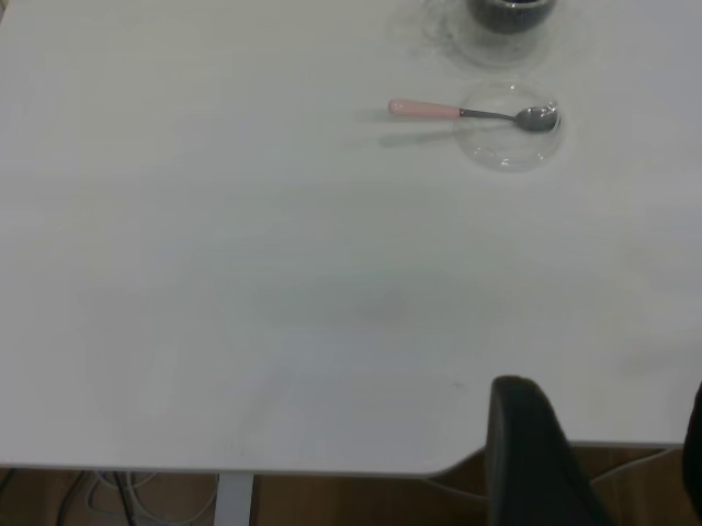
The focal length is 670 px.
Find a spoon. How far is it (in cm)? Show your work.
Pixel: (540, 117)
Edges: (389, 112), (558, 119)
Size in pixels = sqrt((558 - 389)^2 + (119 - 112)^2) = 169 px
True size ≈ 13.9 cm
Depth = focal length * true size / size in pixels = 670 * 13.9 / 169 = 55.1 cm
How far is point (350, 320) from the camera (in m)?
0.494
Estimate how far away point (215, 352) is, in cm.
48.6
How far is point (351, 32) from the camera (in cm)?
61.4
